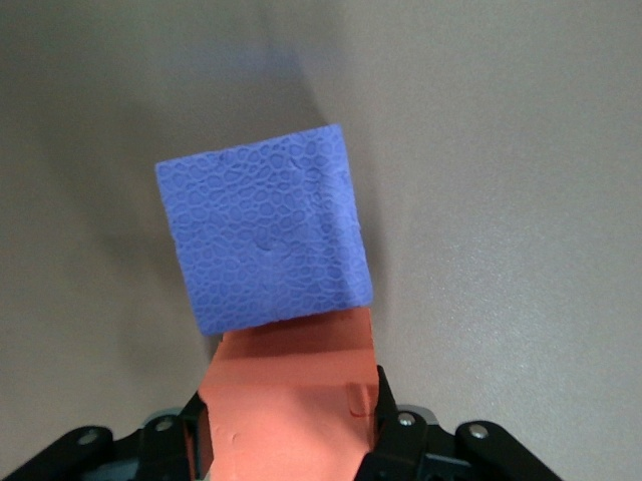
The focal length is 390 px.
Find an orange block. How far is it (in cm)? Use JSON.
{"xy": [288, 390], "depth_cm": 12.2}
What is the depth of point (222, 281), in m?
0.123
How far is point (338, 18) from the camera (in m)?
0.165
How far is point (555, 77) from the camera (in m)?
0.160
